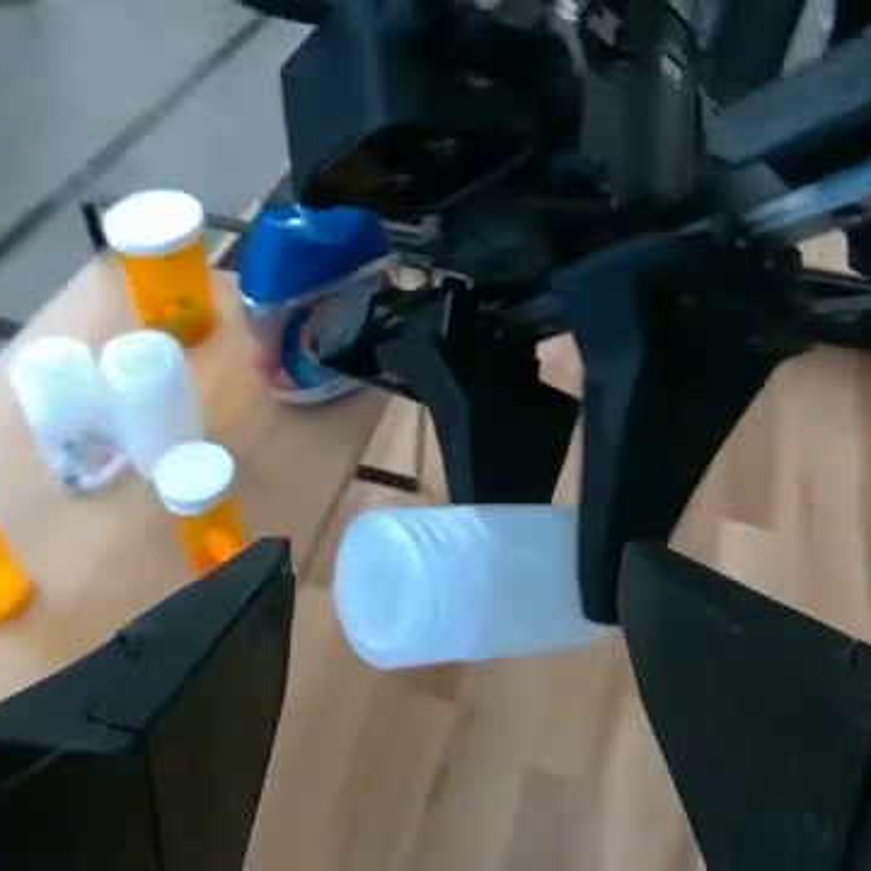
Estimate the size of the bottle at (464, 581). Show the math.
Actual size ≈ 5.7 cm
Edge pixels: (335, 593), (576, 571)
Size in pixels = √((576 - 335)² + (593 - 571)²) = 242 px
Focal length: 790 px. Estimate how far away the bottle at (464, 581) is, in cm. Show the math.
Distance from the camera = focal length · actual size / size in pixels = 790 · 5.7 / 242 = 18.6 cm
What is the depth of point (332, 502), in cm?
33.7
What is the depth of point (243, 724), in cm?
8.0
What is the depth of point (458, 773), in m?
0.402
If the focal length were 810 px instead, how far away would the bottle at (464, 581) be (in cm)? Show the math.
Distance from the camera = focal length · actual size / size in pixels = 810 · 5.7 / 242 = 19.1 cm
